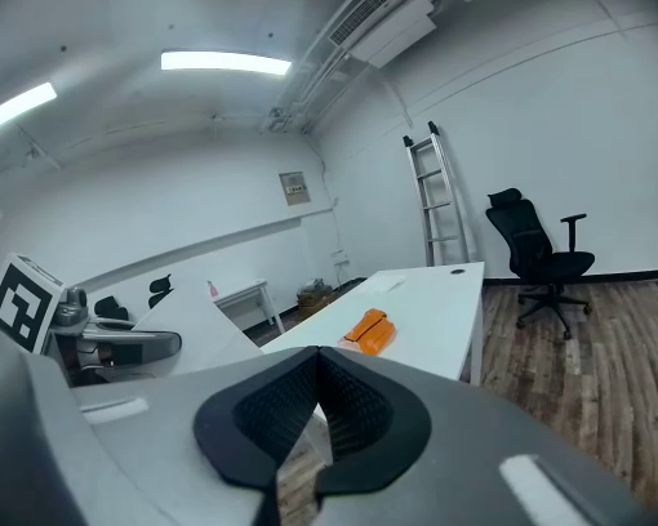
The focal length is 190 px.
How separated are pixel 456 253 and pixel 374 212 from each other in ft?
3.766

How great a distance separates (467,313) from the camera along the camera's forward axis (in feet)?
1.464

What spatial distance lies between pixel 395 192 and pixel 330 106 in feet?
5.141

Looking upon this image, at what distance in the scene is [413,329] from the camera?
1.591 ft

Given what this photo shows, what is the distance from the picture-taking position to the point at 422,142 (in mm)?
1616

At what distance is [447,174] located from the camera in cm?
153.6

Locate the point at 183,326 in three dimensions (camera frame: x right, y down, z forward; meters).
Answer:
(-0.158, 0.071, 0.178)

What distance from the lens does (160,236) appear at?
174.6 cm

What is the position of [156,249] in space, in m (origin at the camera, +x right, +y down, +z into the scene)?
(-1.913, -0.131, 1.722)

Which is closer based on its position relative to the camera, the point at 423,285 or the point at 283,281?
the point at 423,285

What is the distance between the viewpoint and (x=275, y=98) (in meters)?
1.834

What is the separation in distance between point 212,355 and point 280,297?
250.2cm

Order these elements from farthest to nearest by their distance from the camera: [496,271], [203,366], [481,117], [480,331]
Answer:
[496,271], [481,117], [480,331], [203,366]

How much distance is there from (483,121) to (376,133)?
1223mm

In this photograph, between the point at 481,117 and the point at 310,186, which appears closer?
the point at 481,117

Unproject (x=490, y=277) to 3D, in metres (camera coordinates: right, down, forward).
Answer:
(1.654, 0.168, 1.654)

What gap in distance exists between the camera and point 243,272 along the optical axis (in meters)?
2.340

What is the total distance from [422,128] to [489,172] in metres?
0.813

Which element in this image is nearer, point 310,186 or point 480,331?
point 480,331

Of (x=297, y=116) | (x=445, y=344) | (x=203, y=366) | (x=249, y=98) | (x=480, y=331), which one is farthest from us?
(x=297, y=116)

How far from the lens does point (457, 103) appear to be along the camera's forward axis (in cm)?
128.8

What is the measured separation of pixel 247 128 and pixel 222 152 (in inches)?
22.06

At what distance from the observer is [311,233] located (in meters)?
2.883
